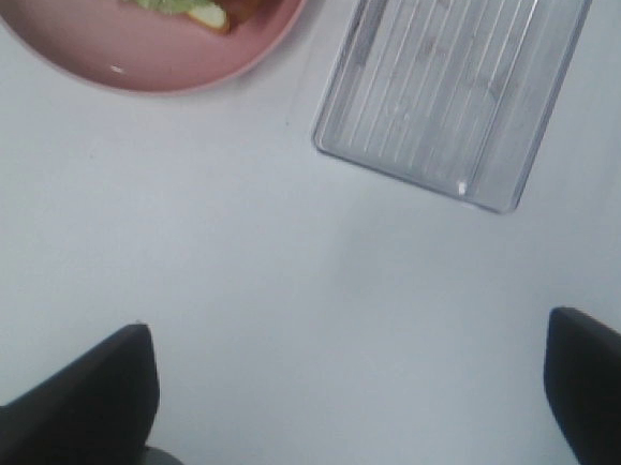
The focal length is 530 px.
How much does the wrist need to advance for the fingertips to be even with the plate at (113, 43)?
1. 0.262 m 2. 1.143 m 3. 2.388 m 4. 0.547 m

1

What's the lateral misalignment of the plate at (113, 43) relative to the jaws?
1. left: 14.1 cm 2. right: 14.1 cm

1

